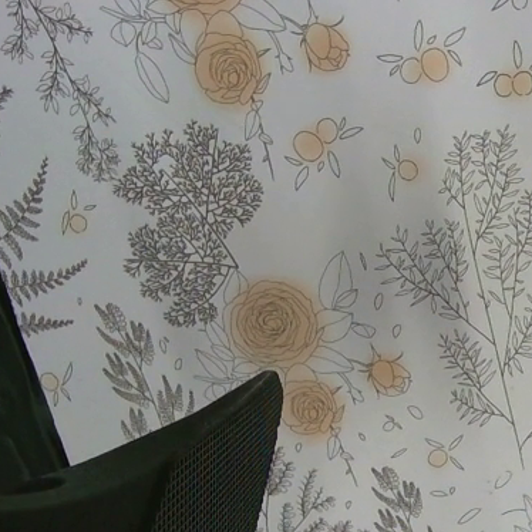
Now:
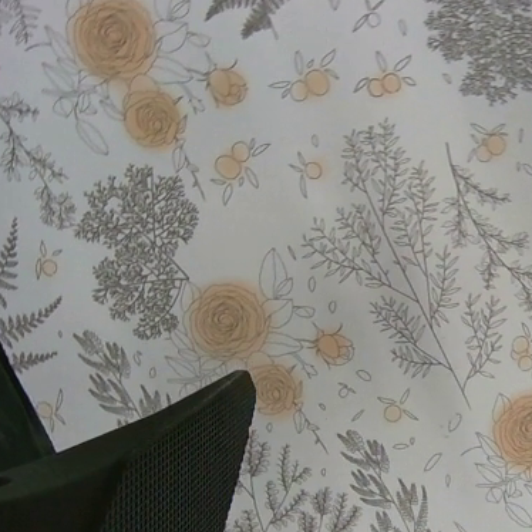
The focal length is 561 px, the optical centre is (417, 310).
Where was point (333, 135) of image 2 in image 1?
[440, 133]
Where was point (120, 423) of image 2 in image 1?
[134, 412]
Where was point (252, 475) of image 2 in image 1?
[269, 494]
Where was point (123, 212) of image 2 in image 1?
[174, 175]
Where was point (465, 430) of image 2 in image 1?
[513, 490]
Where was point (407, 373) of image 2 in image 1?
[464, 418]
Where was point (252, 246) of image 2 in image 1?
[318, 245]
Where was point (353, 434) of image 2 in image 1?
[389, 472]
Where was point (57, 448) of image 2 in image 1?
[58, 425]
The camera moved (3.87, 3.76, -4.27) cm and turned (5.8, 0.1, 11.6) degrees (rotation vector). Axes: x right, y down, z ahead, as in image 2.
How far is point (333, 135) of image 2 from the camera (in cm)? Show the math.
Match in image 1: (440, 133)
Lens distortion: small
Corrected for the turn = (440, 133) rotated by (-5.8, -0.1, -11.6) degrees = (409, 192)
Disparity in x = 409 - 333 = 76 px
Pixels from centre = 409 - 417 = -8 px
Depth = (focal length * move right - pixels from centre * move ahead) / disparity = (561 * 3.87 - (-8) * (-4.27)) / 76 = (2171.07 - 34.16) / 76 = 2136.91 / 76 = 28.1 cm
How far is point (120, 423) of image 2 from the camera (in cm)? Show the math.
Match in image 1: (134, 412)
Lens distortion: small
Corrected for the turn = (134, 412) rotated by (-5.8, -0.1, -11.6) degrees = (157, 529)
Disparity in y = 529 - 423 = 106 px
Pixels from centre = 529 - 310 = 219 px
Depth = (focal length * move down - pixels from centre * move ahead) / disparity = (561 * 3.76 - 219 * (-4.27)) / 106 = (2109.36 - (-935.13)) / 106 = 3044.49 / 106 = 28.7 cm
